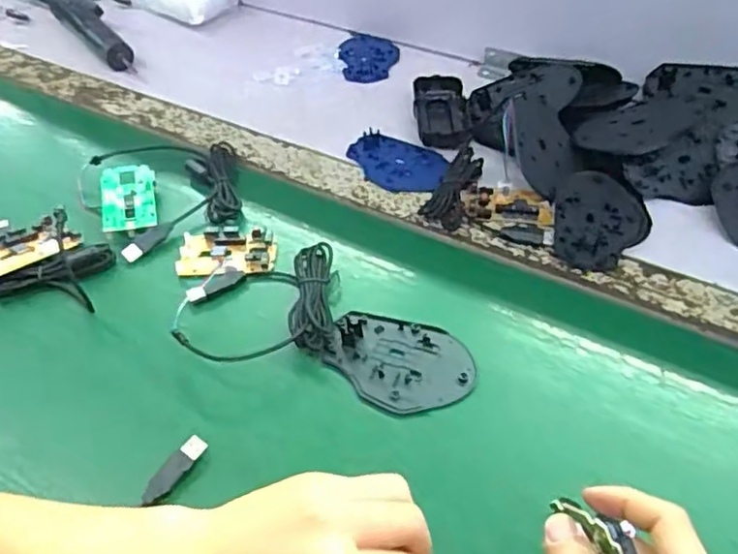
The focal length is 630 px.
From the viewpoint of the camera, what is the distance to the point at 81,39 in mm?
792

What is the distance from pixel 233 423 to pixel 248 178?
269 millimetres

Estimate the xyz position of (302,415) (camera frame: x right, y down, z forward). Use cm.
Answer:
(-4.5, 9.3, 42.7)

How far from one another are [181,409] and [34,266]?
0.645 feet

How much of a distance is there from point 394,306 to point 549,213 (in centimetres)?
17.2

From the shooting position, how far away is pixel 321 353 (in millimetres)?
455

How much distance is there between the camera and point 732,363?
44.1cm

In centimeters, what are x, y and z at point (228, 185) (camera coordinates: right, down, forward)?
(-12.9, -8.4, 58.0)

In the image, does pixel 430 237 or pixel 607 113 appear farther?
pixel 607 113

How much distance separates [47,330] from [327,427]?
234 mm

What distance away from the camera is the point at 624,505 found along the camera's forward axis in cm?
31.0

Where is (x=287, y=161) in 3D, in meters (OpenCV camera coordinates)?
(-0.080, -0.113, 0.616)

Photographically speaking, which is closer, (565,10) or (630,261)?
(630,261)

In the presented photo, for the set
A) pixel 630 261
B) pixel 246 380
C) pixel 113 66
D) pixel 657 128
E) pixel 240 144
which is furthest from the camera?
pixel 113 66

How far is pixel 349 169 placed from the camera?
0.607 meters

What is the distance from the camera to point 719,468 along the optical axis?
388 millimetres

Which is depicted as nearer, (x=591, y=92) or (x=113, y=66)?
(x=591, y=92)

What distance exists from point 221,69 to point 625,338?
56.5cm

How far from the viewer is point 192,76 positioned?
2.538 feet

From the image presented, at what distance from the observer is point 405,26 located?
0.892 m

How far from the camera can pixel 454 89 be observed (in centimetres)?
69.3

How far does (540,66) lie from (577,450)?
1.349 ft

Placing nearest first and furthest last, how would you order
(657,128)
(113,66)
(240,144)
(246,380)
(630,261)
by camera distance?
(246,380)
(630,261)
(657,128)
(240,144)
(113,66)
